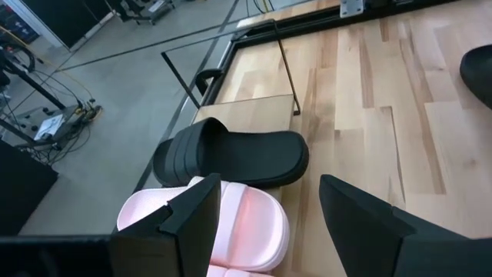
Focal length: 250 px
For avoiding the wide strap at (233, 195), which lateral direction is correct for the gripper?
right
Considering only straight-line distance, is the pink slide at (251, 238) within 400 mm of the gripper's fingertips?
yes
Relative to the photo, should the wide strap at (233, 195) be pushed down or up so it arrives at the pink slide at (251, 238)?
down
What is the camera-frame offset (left/right, up/down, forward/back) of the wide strap at (233, 195) relative to the black slide at (260, 160)?
left by 34 mm, down by 38 mm, back by 38 mm
